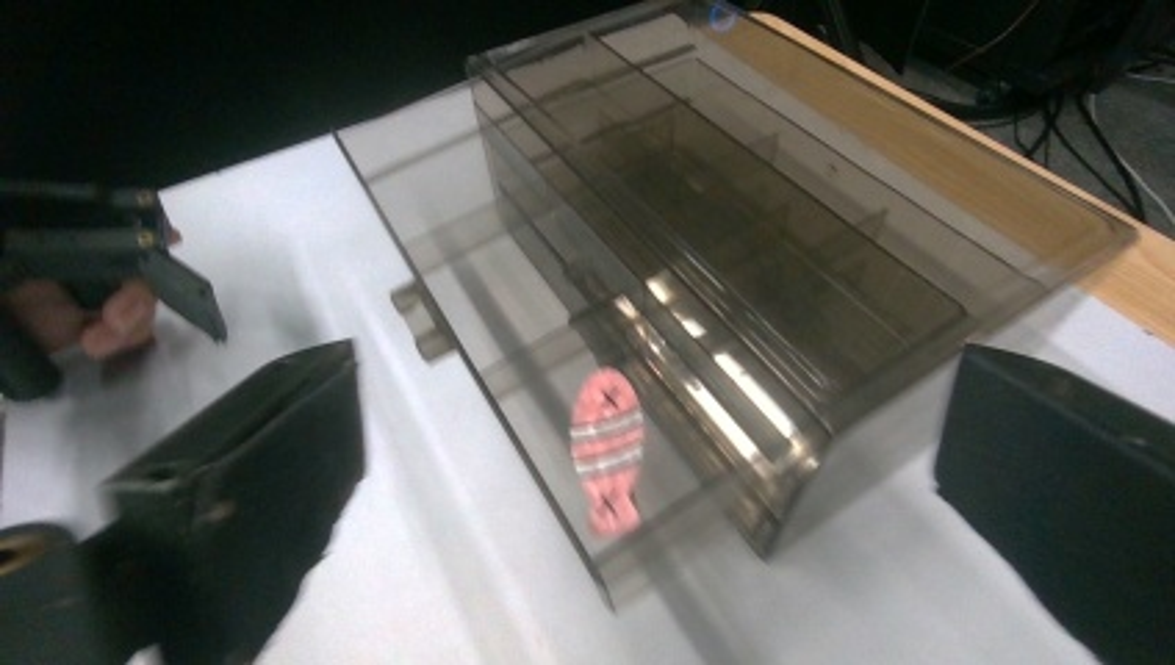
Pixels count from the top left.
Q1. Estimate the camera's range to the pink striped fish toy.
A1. 19.2 centimetres

